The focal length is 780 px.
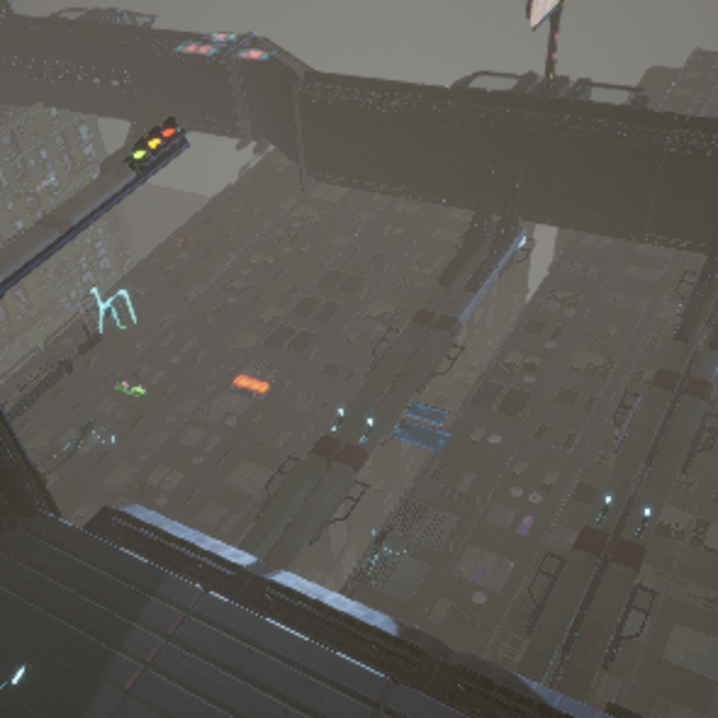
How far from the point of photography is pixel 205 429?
132 feet

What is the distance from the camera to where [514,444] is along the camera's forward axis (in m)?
39.9

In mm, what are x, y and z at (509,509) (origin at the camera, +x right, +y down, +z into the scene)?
(7045, 7264, 37036)

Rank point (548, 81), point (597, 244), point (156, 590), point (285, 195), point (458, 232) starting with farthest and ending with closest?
point (285, 195)
point (458, 232)
point (597, 244)
point (548, 81)
point (156, 590)

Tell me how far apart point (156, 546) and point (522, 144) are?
25.6 metres

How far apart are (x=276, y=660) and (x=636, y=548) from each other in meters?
13.7

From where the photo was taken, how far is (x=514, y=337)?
4417 centimetres

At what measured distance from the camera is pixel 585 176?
38.1 meters

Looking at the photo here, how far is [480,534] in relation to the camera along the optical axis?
35.8 meters

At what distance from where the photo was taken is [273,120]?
47.0 meters

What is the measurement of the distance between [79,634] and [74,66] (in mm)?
42831

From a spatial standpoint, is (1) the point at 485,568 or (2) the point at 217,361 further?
(2) the point at 217,361

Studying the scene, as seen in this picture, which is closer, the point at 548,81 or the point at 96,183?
the point at 548,81

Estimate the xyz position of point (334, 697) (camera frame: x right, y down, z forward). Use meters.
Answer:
(-0.60, 8.48, 18.46)

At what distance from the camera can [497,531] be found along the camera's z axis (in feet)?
118

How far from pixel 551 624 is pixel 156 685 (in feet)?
41.8

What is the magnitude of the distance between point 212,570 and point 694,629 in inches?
815

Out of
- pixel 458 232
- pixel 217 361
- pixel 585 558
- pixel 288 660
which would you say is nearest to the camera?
pixel 288 660

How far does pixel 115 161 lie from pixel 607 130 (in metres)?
29.9

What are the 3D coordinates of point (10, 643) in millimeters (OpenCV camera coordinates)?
(-9860, 8003, 20218)

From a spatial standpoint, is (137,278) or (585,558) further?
(137,278)

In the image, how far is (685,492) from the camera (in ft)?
122

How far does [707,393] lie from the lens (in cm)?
3225
